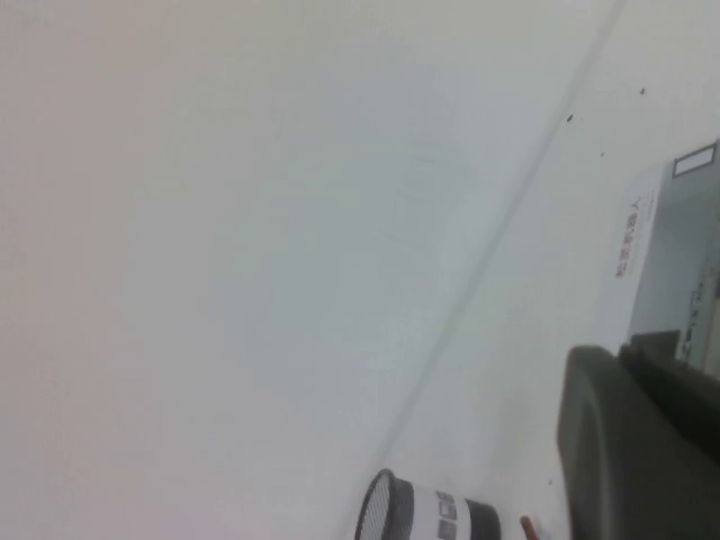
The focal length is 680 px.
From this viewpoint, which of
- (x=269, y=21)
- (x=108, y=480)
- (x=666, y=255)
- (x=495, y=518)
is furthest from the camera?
(x=108, y=480)

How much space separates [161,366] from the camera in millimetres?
939

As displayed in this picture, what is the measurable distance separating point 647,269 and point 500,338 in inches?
10.05

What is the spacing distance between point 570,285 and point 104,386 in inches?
25.33

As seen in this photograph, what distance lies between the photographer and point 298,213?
2.896ft

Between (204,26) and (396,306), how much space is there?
0.429m

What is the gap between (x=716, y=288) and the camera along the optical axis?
0.428 metres

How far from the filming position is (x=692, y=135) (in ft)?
1.699

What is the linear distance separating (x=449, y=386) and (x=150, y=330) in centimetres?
40.7

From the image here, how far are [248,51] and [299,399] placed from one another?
473 millimetres

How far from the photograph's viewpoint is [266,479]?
1001mm

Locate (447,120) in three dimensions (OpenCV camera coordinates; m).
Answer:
(0.119, -0.195, 0.845)

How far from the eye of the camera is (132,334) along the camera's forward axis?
925mm

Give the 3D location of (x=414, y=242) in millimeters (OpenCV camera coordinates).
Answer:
(84, -47, 898)

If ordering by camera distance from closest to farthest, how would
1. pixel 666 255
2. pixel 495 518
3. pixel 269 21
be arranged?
pixel 666 255 < pixel 495 518 < pixel 269 21

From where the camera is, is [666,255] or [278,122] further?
[278,122]

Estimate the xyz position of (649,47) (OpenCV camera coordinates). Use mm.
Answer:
(282, -218, 648)

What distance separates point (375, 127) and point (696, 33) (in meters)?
0.384

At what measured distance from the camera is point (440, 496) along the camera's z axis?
0.636 meters

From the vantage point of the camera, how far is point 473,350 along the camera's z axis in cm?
82.2

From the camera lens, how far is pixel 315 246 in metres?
0.897

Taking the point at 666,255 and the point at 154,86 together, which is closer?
the point at 666,255

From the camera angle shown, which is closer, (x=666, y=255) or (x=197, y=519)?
(x=666, y=255)
